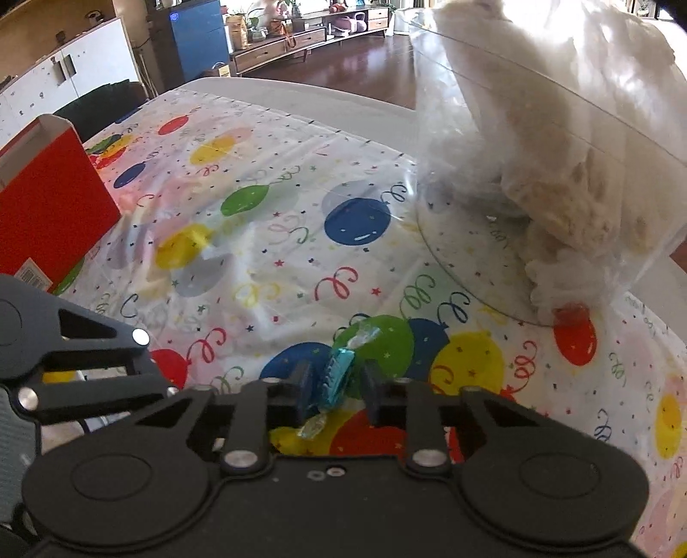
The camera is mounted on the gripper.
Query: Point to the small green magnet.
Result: No small green magnet in view, so I can't say.
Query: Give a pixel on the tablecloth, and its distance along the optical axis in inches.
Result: (257, 240), 8.7 inches
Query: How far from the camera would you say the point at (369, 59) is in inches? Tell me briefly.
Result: Maybe 99.2 inches.
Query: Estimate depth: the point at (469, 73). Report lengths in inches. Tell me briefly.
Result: About 3.8 inches.
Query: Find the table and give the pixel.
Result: (257, 94)
